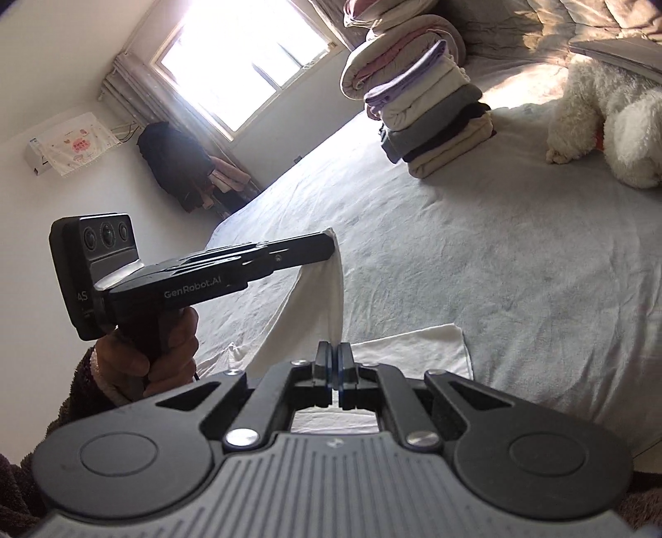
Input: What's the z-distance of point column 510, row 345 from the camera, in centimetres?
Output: 21.6 centimetres
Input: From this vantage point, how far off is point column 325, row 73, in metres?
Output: 2.265 metres
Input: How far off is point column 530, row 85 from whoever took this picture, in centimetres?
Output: 42.6 centimetres
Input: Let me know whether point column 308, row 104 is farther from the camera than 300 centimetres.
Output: nope
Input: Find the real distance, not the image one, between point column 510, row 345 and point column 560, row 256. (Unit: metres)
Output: 0.100 metres
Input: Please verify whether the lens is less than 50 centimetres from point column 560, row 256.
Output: yep
